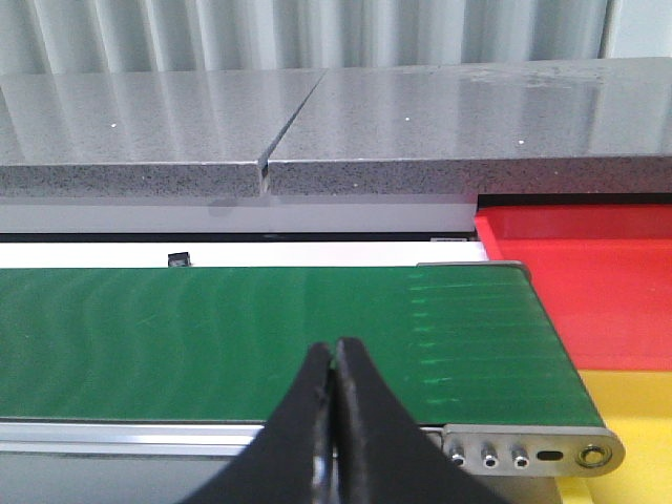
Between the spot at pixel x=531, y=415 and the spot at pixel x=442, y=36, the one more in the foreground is the spot at pixel x=531, y=415.
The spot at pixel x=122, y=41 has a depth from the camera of 1086 mm.
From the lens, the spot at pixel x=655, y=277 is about 471 mm away.
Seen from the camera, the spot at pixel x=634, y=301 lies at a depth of 438 mm.
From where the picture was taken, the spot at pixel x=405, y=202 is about 538 mm away.
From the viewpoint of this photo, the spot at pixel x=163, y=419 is 254 mm away.
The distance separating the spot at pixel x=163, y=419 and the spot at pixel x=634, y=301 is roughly 385 mm.
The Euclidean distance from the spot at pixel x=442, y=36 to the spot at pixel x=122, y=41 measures 655 mm.
